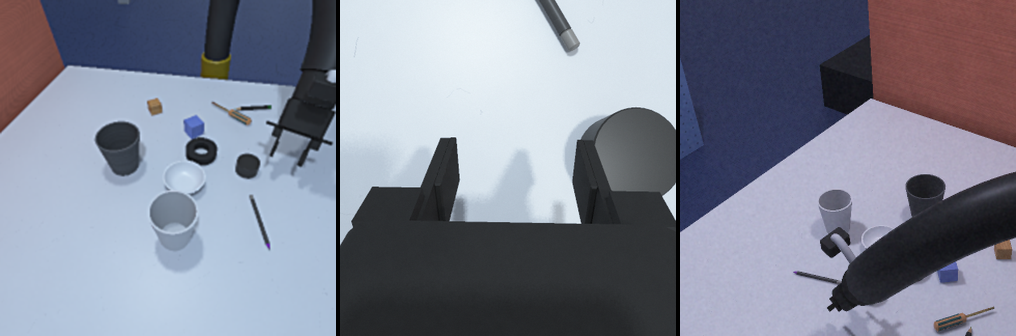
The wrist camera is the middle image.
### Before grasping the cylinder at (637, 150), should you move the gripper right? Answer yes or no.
Yes.

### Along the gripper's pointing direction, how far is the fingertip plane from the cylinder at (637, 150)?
26 mm.

